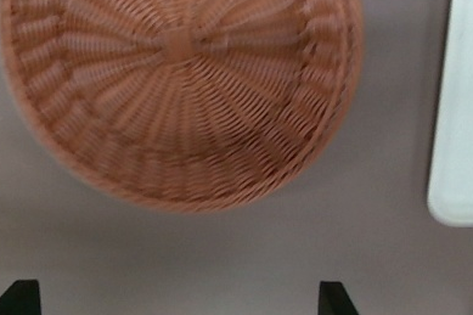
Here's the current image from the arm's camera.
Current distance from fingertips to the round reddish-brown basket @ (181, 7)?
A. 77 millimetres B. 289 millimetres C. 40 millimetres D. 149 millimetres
B
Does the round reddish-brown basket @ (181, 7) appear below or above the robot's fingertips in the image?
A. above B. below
A
